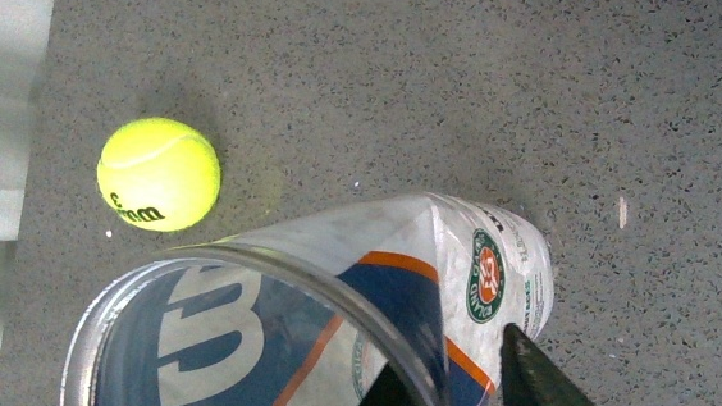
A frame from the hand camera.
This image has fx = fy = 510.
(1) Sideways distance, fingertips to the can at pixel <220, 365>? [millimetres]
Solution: 51 mm to the left
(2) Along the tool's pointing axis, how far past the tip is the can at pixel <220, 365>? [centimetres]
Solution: 0.6 cm
